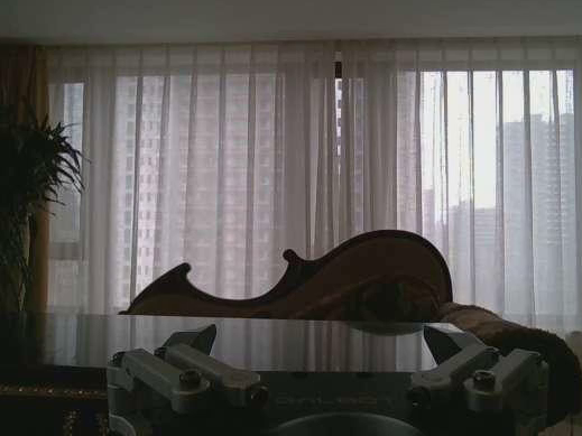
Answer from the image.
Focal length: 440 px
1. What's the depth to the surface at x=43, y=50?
About 287.9 cm
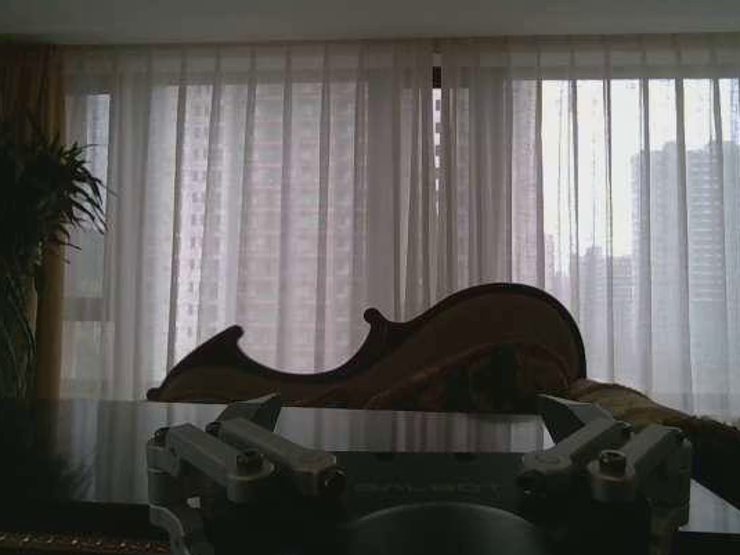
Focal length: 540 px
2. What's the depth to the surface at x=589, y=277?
About 254.5 cm
